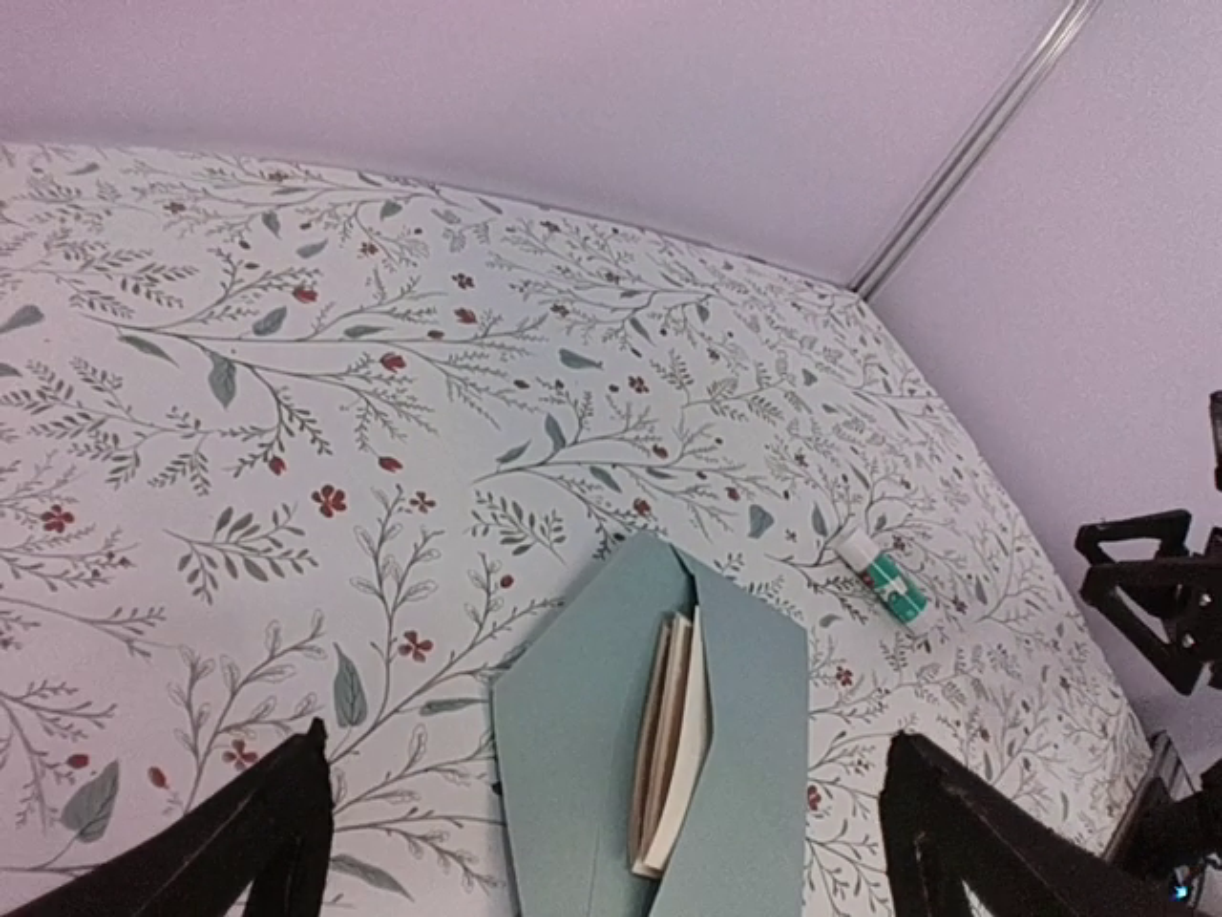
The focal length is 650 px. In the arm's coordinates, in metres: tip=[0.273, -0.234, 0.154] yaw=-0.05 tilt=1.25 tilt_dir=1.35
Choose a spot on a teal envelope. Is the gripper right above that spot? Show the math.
Teal envelope: at (569, 698)
Spot straight below the gripper: (403, 863)
Offset right in the image ≈ 0.063 m
Offset up in the image ≈ 0.082 m
Image right, in the arm's axes = (cos(yaw), sin(yaw)) = (cos(-0.05), sin(-0.05)) = (0.999, -0.050)
Image up, in the arm's axes = (-sin(yaw), cos(yaw)) = (0.050, 0.999)
Move = offset right × image right + offset up × image up = 0.063 × (0.999, -0.050) + 0.082 × (0.050, 0.999) = (0.067, 0.079) m
Target = tip + move = (0.273, -0.234) + (0.067, 0.079) = (0.340, -0.155) m
Length of the move = √(0.067² + 0.079²) = 0.104 m
Lined up (within 0.02 m)? 0.104 ≥ 0.02, so no
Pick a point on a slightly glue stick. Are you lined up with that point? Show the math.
Slightly glue stick: at (854, 545)
Spot straight below the gripper: (403, 863)
Offset right in the image ≈ 0.263 m
Offset up in the image ≈ 0.216 m
Image right, in the arm's axes = (cos(yaw), sin(yaw)) = (cos(-0.05), sin(-0.05)) = (0.999, -0.050)
Image up, in the arm's axes = (-sin(yaw), cos(yaw)) = (0.050, 0.999)
Move = offset right × image right + offset up × image up = 0.263 × (0.999, -0.050) + 0.216 × (0.050, 0.999) = (0.274, 0.203) m
Target = tip + move = (0.273, -0.234) + (0.274, 0.203) = (0.547, -0.031) m
Length of the move = √(0.274² + 0.203²) = 0.341 m
Lined up (within 0.02 m)? 0.341 ≥ 0.02, so no
